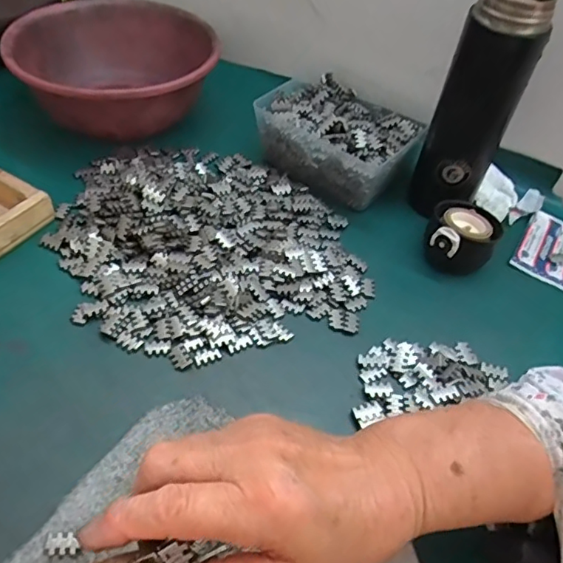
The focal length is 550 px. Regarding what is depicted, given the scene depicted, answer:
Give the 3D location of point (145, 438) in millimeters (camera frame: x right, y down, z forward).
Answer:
(-89, 103, 359)

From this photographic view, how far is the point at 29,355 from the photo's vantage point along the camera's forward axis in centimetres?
40.4

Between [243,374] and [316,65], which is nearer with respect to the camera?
[243,374]

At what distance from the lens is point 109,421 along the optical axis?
0.37 meters

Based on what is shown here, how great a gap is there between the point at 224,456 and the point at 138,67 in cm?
56.5

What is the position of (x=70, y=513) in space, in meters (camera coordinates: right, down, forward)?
(-0.125, 0.137, 0.322)

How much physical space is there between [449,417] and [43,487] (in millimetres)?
247

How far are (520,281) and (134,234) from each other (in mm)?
347

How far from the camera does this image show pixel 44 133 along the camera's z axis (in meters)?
0.58

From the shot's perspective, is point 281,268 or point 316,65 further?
point 316,65

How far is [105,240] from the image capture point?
0.47m

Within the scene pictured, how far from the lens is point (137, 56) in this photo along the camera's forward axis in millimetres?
663

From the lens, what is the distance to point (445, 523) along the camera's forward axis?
0.26 m

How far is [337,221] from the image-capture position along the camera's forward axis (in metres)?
0.53

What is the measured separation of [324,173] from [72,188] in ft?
0.81

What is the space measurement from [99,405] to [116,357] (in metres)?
0.04

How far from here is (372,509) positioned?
24.8 centimetres

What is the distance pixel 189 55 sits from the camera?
0.64 m

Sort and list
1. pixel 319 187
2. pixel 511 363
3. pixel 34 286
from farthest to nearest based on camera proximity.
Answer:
pixel 319 187, pixel 511 363, pixel 34 286

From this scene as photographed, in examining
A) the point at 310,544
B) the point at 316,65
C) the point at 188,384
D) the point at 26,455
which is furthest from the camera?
the point at 316,65

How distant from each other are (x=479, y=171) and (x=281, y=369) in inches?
11.18

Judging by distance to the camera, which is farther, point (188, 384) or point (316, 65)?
point (316, 65)

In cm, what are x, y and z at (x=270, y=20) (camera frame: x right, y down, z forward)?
(-1.3, -31.3, 65.3)
